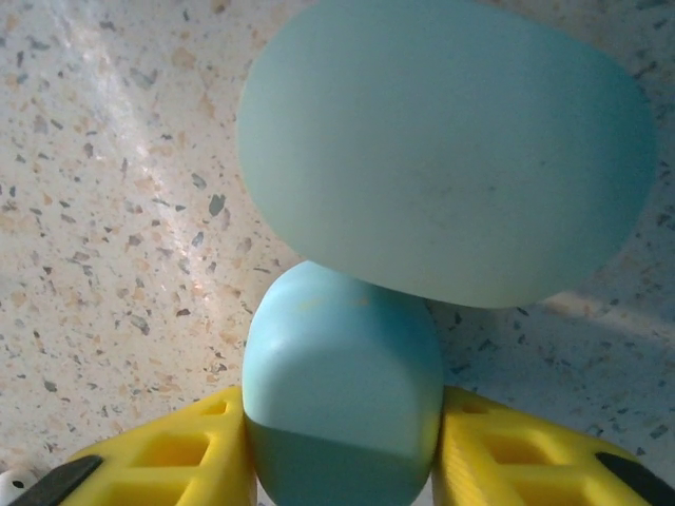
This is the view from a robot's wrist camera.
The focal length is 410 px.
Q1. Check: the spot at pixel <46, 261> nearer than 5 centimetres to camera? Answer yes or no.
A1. No.

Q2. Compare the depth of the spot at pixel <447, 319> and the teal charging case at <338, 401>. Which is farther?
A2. spot at pixel <447, 319>

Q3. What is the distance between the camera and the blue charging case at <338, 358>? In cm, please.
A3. 6.9

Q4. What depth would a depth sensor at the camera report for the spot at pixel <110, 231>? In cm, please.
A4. 9.1

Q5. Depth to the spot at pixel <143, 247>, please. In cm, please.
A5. 9.2

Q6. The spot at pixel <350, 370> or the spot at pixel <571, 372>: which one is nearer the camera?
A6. spot at pixel <350, 370>

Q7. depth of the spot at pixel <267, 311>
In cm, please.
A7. 7.9

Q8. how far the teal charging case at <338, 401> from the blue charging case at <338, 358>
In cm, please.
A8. 0.8

